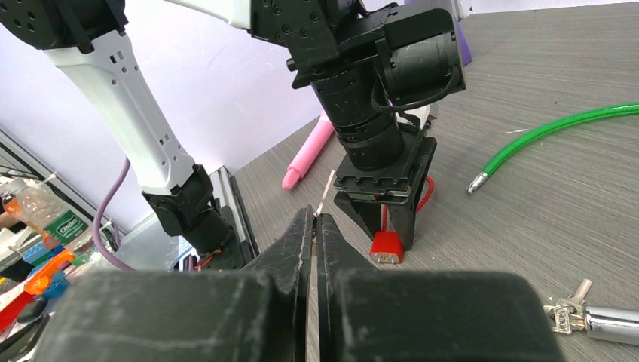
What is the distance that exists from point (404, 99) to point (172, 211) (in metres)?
0.342

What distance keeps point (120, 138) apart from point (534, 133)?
49.3 centimetres

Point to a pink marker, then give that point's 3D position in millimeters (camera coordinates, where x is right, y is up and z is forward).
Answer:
(307, 154), at (-26, 49, 589)

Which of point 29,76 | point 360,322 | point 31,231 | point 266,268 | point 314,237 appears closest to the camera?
point 360,322

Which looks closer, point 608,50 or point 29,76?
point 608,50

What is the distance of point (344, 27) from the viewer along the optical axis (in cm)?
24.4

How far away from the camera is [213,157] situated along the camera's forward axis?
0.801 m

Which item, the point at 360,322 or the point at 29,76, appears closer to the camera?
the point at 360,322

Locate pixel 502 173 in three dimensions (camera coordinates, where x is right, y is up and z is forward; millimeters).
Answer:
(211, 10, 376)

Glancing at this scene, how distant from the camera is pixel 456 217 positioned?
361 millimetres

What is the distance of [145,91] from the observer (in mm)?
376

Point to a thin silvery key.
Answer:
(328, 184)

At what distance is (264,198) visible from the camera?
1.957 feet

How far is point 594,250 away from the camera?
10.55 inches

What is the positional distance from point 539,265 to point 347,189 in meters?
0.180

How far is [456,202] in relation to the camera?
377mm

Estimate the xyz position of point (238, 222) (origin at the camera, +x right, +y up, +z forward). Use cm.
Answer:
(-14.4, -7.1, 56.6)

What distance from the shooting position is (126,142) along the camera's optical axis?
0.389 metres

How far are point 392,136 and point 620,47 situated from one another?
1.314ft
